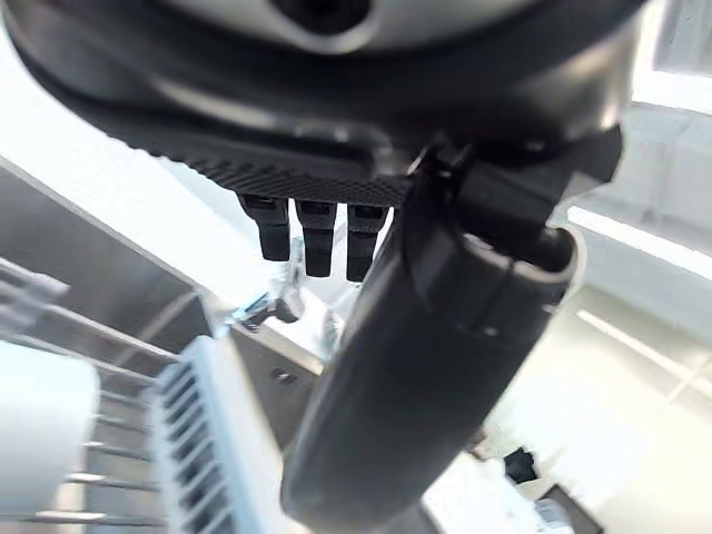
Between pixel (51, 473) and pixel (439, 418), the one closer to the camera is pixel (439, 418).
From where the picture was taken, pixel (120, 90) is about 0.045 metres away.
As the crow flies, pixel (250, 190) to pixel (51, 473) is 0.201 metres.
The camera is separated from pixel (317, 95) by 0.045 metres.
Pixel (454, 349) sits 0.061 metres from the camera.
